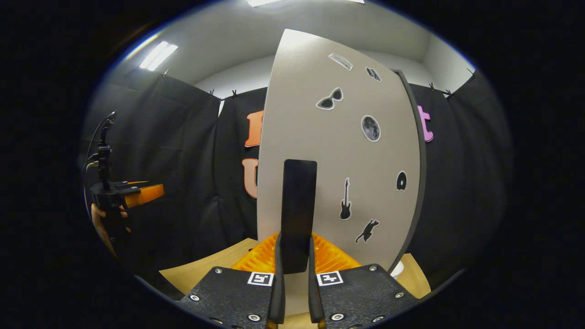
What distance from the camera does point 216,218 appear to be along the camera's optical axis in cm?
80.6

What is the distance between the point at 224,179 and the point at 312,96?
2.661 feet

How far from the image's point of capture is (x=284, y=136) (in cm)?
14.4

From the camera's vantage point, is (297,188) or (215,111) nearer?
(297,188)

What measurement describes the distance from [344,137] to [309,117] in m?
0.046

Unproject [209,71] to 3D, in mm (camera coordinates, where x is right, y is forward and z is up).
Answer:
(-1140, 1307, 1473)

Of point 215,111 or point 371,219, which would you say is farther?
point 215,111

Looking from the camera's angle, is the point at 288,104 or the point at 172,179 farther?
the point at 172,179

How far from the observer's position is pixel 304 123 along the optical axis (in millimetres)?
145

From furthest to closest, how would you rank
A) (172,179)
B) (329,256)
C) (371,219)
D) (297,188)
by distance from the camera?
1. (172,179)
2. (371,219)
3. (297,188)
4. (329,256)

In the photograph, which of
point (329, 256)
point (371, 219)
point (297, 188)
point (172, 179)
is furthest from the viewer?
point (172, 179)

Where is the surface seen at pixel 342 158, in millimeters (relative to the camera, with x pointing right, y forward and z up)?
(53, 153, 12)

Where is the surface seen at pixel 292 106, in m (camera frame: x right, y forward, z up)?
(-0.001, 0.143, 0.074)

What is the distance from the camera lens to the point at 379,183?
0.542 feet

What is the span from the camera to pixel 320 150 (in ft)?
0.485

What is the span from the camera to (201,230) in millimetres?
734

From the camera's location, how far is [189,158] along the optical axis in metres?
0.712

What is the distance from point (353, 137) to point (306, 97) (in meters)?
0.074

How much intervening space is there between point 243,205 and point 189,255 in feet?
1.960

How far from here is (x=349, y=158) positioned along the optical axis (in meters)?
0.155

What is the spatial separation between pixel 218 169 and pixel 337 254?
2.877ft

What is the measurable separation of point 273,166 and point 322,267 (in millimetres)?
105

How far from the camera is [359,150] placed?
0.157m
